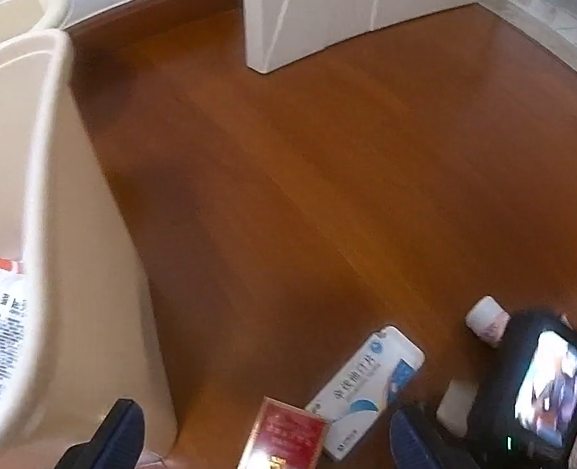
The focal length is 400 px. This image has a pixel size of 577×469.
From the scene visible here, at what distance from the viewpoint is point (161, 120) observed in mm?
518

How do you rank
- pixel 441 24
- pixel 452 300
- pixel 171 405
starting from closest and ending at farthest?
1. pixel 171 405
2. pixel 452 300
3. pixel 441 24

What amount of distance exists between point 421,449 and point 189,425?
27.3cm

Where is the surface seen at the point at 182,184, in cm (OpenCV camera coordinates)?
(-11.9, -6.0, 45.4)

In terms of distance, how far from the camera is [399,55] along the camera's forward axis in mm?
663

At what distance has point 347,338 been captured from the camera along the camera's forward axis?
1.198 ft

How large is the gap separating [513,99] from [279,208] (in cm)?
51.7

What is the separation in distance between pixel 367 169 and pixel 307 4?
0.919 ft

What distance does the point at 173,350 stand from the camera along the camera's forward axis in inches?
13.59

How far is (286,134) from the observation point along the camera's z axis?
20.15 inches

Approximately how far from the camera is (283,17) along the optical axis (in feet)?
1.737

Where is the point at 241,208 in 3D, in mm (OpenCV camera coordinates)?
(-50, -28, 439)

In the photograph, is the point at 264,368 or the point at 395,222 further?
the point at 395,222

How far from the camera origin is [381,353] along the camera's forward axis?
357mm

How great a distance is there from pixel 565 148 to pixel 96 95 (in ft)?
2.540

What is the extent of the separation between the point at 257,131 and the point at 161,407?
1.171 ft

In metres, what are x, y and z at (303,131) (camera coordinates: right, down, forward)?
(0.021, -0.134, 0.518)

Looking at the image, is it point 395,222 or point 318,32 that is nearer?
point 395,222

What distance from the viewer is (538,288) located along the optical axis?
16.40 inches

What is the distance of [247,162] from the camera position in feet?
1.570

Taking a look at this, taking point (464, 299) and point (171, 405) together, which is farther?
point (464, 299)

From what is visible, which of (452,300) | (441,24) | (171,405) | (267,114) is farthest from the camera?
(441,24)

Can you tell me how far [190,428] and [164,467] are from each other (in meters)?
0.041
